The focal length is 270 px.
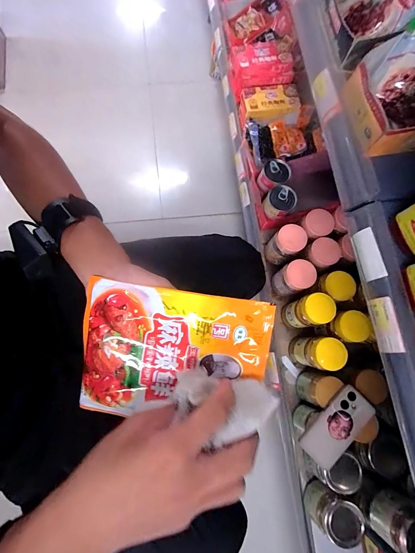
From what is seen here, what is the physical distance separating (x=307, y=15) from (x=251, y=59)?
0.26 meters

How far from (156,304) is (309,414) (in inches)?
21.78

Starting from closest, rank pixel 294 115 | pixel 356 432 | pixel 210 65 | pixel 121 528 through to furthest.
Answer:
pixel 121 528 → pixel 356 432 → pixel 294 115 → pixel 210 65

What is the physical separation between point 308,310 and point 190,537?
0.47m

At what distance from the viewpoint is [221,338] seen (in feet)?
0.82

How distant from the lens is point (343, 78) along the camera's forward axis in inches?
19.25

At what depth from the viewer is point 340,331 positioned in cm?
61.5

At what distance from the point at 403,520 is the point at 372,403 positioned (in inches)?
7.81

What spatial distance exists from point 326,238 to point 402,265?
309 mm

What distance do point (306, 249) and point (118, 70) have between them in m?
1.25

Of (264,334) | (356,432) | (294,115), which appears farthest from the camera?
(294,115)

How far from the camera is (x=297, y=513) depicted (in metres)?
0.66

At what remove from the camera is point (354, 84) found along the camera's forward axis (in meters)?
0.46

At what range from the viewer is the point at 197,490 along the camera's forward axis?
17.0 centimetres

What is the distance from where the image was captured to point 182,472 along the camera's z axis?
0.17 metres

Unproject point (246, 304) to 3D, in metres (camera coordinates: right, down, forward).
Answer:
(0.034, 0.027, 0.249)

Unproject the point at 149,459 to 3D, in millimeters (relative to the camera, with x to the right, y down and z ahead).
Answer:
(-38, 116, 162)

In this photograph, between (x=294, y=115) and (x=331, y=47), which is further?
(x=294, y=115)

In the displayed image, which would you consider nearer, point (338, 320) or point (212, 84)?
point (338, 320)

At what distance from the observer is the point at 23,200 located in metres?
0.31

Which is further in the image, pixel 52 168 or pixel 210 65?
pixel 210 65

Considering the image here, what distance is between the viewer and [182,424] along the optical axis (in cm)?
18.0

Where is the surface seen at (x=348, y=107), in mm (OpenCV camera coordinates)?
(226, -274, 469)
